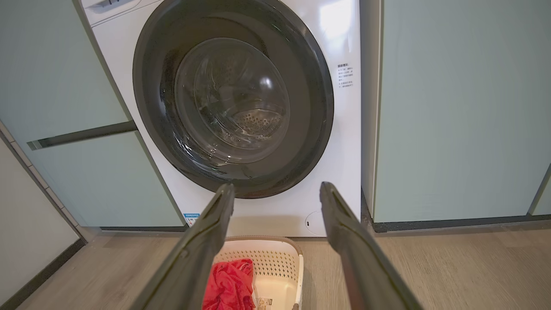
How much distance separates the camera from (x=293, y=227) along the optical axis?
0.686 meters

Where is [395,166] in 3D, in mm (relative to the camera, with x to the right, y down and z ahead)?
(304, 27, 527)

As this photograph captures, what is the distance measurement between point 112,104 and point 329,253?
2.533 ft

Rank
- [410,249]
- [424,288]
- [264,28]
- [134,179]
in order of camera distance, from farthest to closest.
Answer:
[134,179], [410,249], [424,288], [264,28]

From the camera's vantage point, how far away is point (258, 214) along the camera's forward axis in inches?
26.83

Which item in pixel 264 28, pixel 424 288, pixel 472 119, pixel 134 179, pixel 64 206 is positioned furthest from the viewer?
pixel 64 206

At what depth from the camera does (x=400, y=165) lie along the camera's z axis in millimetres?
524

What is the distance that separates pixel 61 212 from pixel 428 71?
1.403 m

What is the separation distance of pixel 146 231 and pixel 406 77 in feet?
3.625

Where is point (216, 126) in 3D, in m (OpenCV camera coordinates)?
(-0.158, -0.080, 0.571)

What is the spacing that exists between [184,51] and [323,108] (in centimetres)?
33.2

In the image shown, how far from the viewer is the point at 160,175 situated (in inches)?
26.62

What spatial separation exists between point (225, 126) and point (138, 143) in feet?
0.938

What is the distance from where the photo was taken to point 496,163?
489 mm

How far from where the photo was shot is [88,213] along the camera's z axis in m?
0.853

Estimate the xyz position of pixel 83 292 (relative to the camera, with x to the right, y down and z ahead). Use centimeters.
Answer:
(-66.9, 47.7, 70.1)

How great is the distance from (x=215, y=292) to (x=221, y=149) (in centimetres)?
35.4

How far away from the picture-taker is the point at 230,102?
1.739ft

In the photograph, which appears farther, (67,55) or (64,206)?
(64,206)

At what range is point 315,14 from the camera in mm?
395

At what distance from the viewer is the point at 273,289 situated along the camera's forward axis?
58.0 cm

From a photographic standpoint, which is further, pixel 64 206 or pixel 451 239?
pixel 64 206
